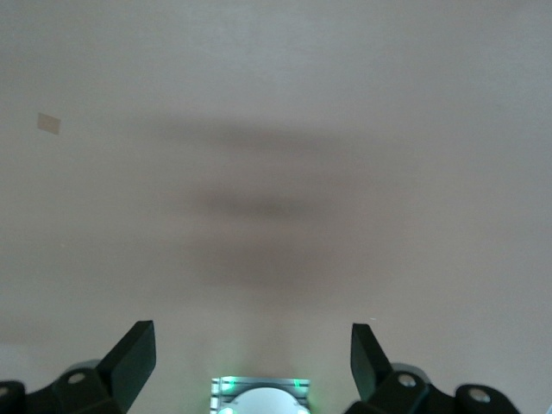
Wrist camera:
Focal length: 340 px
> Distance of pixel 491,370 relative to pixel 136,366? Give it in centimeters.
81.3 centimeters or so.
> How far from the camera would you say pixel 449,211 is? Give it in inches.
It's roughly 21.8 inches from the lens.
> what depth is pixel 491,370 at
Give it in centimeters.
The camera is 70.0 centimeters from pixel 491,370.
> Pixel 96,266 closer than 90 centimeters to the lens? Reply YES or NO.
YES
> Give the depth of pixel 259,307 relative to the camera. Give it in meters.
Pixel 259,307 sits about 0.597 meters away.
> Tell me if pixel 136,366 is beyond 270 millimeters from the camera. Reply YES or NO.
NO
